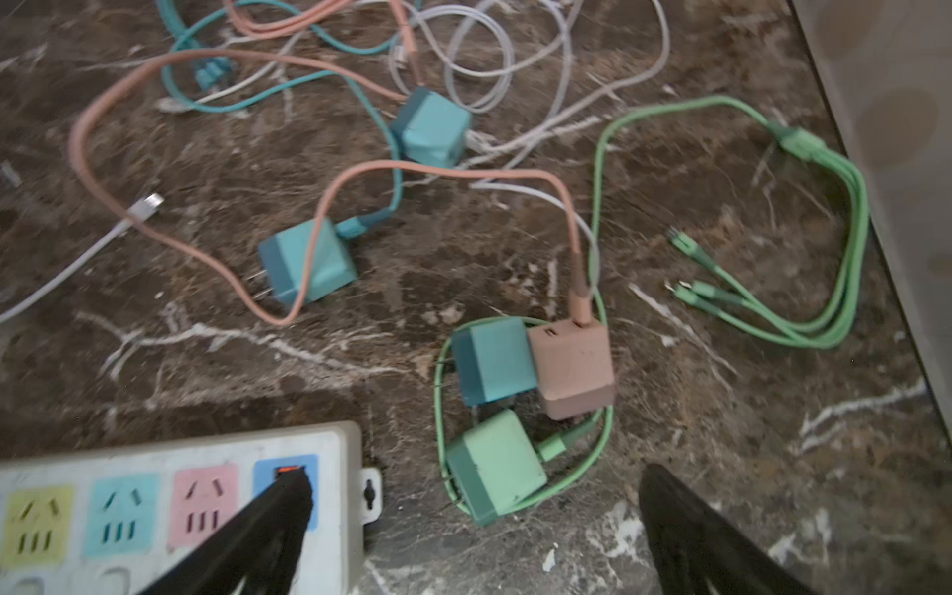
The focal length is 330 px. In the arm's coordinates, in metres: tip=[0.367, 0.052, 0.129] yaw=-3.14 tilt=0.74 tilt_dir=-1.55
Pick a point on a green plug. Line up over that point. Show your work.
Green plug: at (494, 464)
Where the gripper would land: (475, 440)
Error right in the picture ≈ 0.010 m
Error up in the picture ≈ -0.011 m
Picture right, in the arm's axes = (cos(yaw), sin(yaw)) = (cos(-3.14), sin(-3.14)) = (-1.000, -0.002)
Picture up, in the arm's axes = (-sin(yaw), cos(yaw)) = (0.002, -1.000)
Move = error right * picture right + error up * picture up = 0.010 * (-1.000, -0.002) + (-0.011) * (0.002, -1.000) = (-0.010, 0.011) m
New position = tip + move = (0.367, 0.052) + (-0.010, 0.011) = (0.357, 0.063) m
Distance to move = sqrt((-0.010)^2 + 0.011^2) = 0.015 m
Lined up already (within 0.02 m)? 0.015 < 0.02, so yes
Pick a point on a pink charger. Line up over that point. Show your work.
Pink charger: at (571, 365)
Where the gripper would land: (475, 440)
Error right in the picture ≈ 0.052 m
Error up in the picture ≈ 0.037 m
Picture right, in the arm's axes = (cos(yaw), sin(yaw)) = (cos(-3.14), sin(-3.14)) = (-1.000, -0.002)
Picture up, in the arm's axes = (-sin(yaw), cos(yaw)) = (0.002, -1.000)
Move = error right * picture right + error up * picture up = 0.052 * (-1.000, -0.002) + 0.037 * (0.002, -1.000) = (-0.052, -0.037) m
New position = tip + move = (0.367, 0.052) + (-0.052, -0.037) = (0.315, 0.015) m
Distance to move = sqrt((-0.052)^2 + (-0.037)^2) = 0.064 m
Lined up already (within 0.02 m)? 0.064 >= 0.02, so no
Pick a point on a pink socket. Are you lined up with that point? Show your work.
Pink socket: at (204, 506)
Where the gripper would land: (475, 440)
Error right in the picture ≈ -0.139 m
Error up in the picture ≈ -0.029 m
Picture right, in the arm's axes = (cos(yaw), sin(yaw)) = (cos(-3.14), sin(-3.14)) = (-1.000, -0.002)
Picture up, in the arm's axes = (-sin(yaw), cos(yaw)) = (0.002, -1.000)
Move = error right * picture right + error up * picture up = -0.139 * (-1.000, -0.002) + (-0.029) * (0.002, -1.000) = (0.139, 0.029) m
New position = tip + move = (0.367, 0.052) + (0.139, 0.029) = (0.506, 0.081) m
Distance to move = sqrt(0.139^2 + 0.029^2) = 0.142 m
Lined up (within 0.02 m)? 0.142 >= 0.02, so no
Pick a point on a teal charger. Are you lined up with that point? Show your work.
Teal charger: at (494, 365)
Where the gripper would land: (475, 440)
Error right in the picture ≈ 0.011 m
Error up in the picture ≈ 0.038 m
Picture right, in the arm's axes = (cos(yaw), sin(yaw)) = (cos(-3.14), sin(-3.14)) = (-1.000, -0.002)
Picture up, in the arm's axes = (-sin(yaw), cos(yaw)) = (0.002, -1.000)
Move = error right * picture right + error up * picture up = 0.011 * (-1.000, -0.002) + 0.038 * (0.002, -1.000) = (-0.011, -0.038) m
New position = tip + move = (0.367, 0.052) + (-0.011, -0.038) = (0.356, 0.014) m
Distance to move = sqrt((-0.011)^2 + (-0.038)^2) = 0.040 m
Lined up (within 0.02 m)? 0.040 >= 0.02, so no
